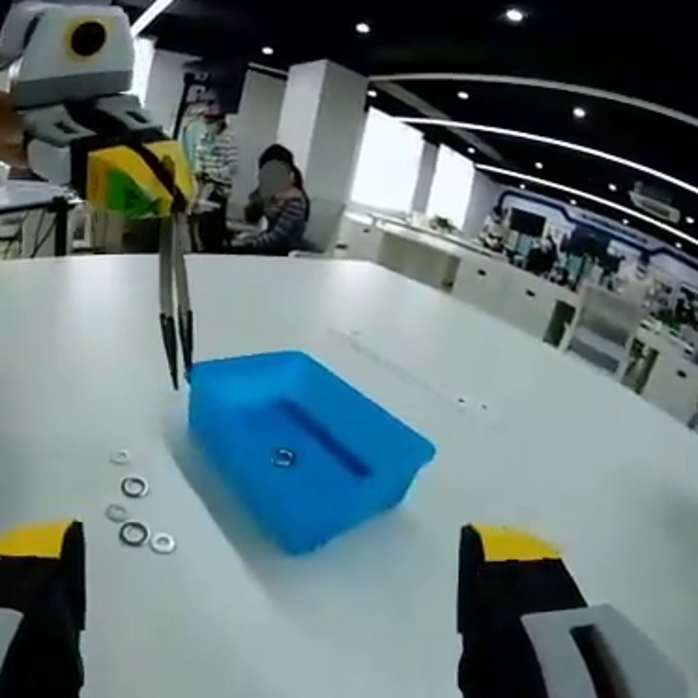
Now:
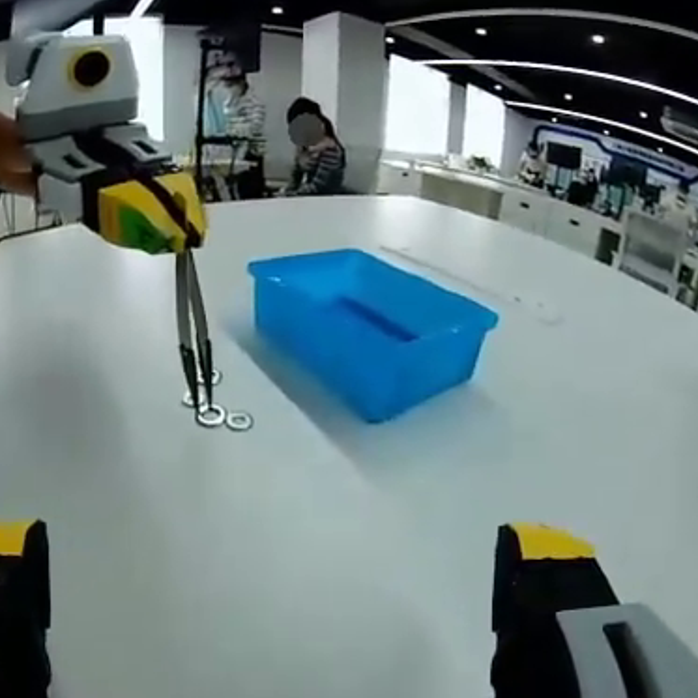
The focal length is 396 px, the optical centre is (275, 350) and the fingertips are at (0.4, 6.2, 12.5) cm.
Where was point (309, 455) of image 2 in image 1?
[227, 588]
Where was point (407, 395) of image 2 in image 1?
[332, 526]
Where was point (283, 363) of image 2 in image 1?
[211, 478]
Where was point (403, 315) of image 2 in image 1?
[341, 429]
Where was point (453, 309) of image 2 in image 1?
[392, 438]
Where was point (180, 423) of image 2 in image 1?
[104, 536]
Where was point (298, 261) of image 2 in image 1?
[239, 363]
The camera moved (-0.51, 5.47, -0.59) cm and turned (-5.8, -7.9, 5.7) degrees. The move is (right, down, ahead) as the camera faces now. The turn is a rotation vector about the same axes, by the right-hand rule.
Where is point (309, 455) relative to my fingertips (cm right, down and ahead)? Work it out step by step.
In image 1: (227, 588)
Lens distortion: too large to triangulate
Depth by eye ≈ 20.7 cm
Right of the camera ≈ 1.9 cm
Down from the camera ≈ 5.7 cm
Offset = (right, down, depth) - fingertips = (1.9, 5.7, 20.7) - (0.4, 6.2, 12.5) = (1.5, -0.5, 8.2) cm
Is that point where the fingertips would close? no
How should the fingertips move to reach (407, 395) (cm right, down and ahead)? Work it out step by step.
In image 1: (332, 526)
Lens distortion: too large to triangulate
Depth by eye ≈ 22.9 cm
Right of the camera ≈ 8.0 cm
Down from the camera ≈ 2.7 cm
Offset = (right, down, depth) - fingertips = (8.0, 2.7, 22.9) - (0.4, 6.2, 12.5) = (7.6, -3.5, 10.4) cm
Is that point where the fingertips would close? no
